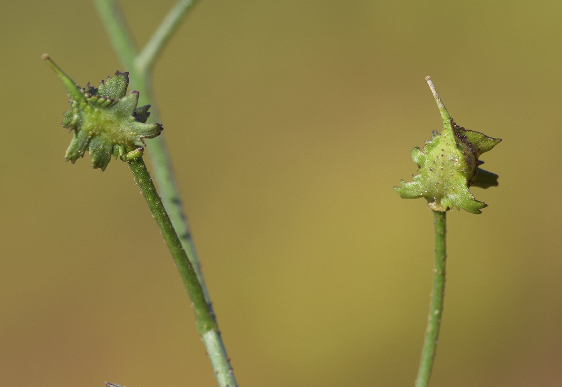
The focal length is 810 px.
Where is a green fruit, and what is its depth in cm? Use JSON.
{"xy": [449, 167], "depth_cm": 7.4}
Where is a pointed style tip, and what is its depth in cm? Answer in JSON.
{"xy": [64, 79], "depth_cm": 6.7}
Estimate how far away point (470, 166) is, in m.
0.075
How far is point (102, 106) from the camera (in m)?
0.070
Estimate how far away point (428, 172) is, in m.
0.075
